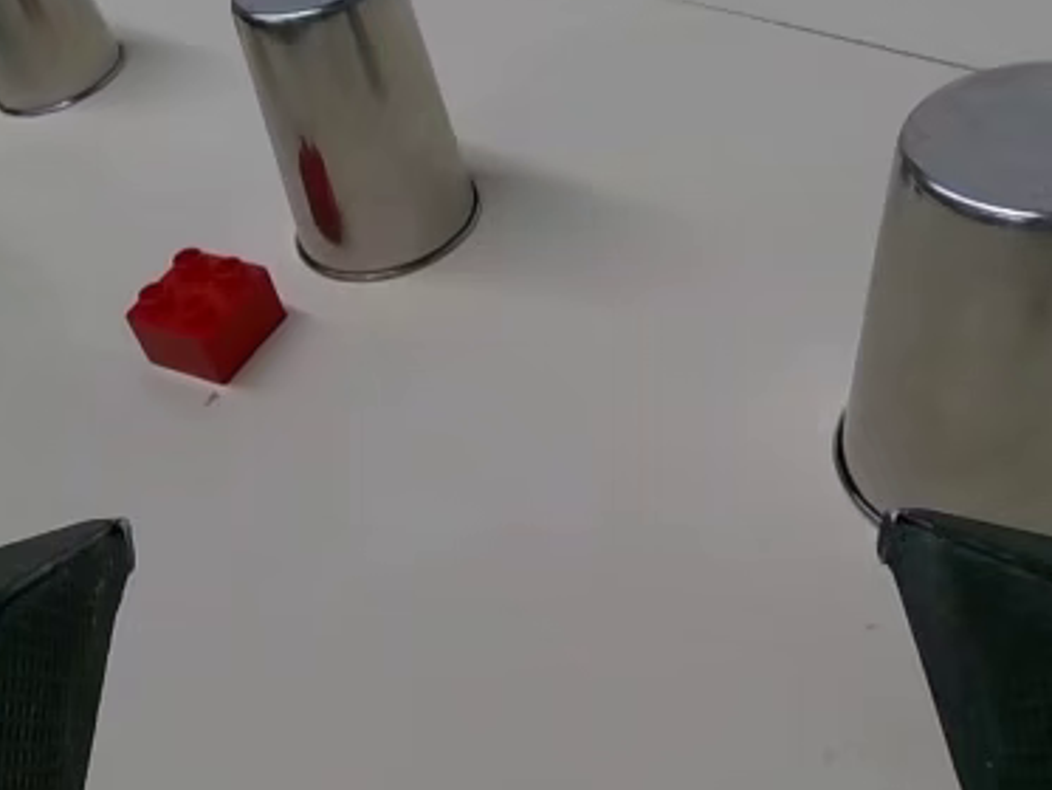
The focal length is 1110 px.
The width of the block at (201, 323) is 40 mm.
